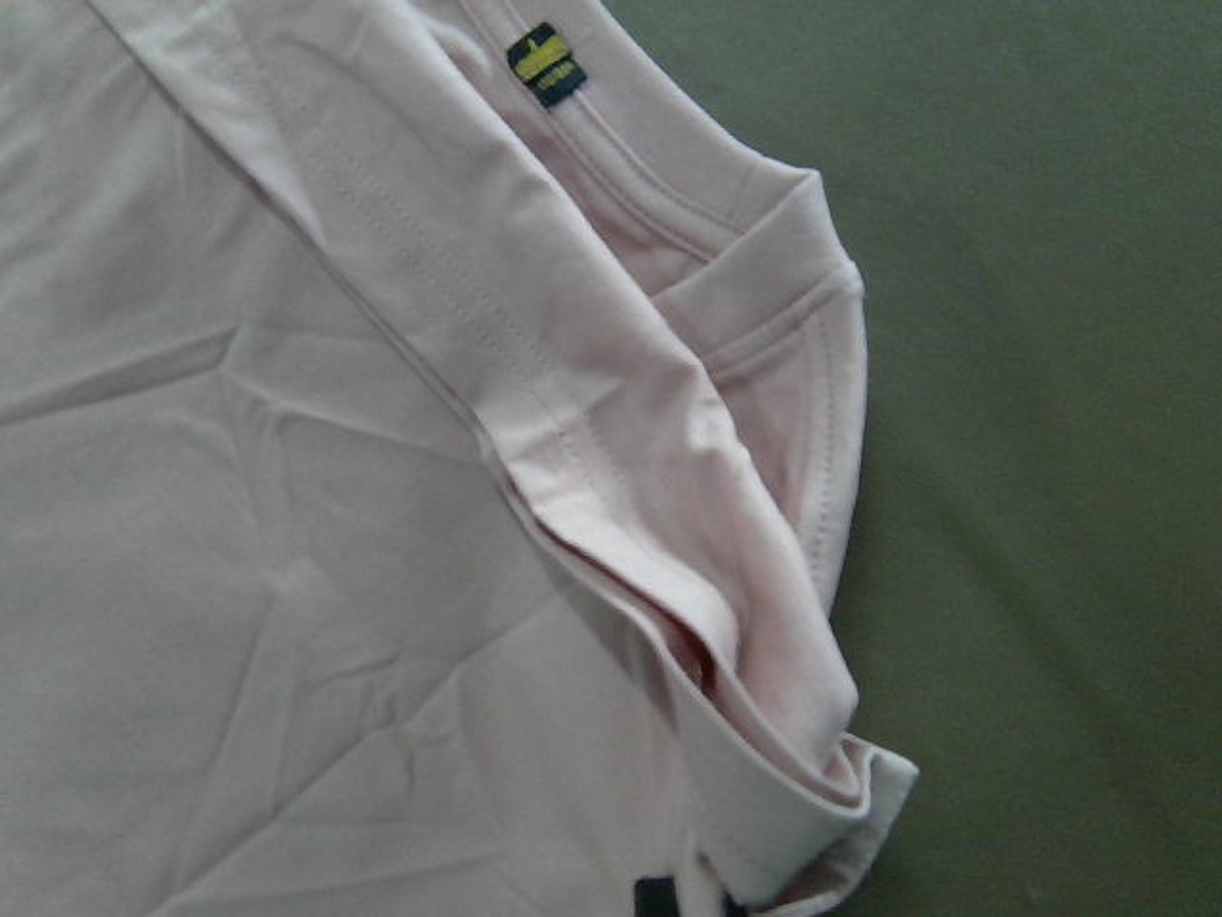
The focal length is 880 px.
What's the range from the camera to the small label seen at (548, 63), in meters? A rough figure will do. 0.19
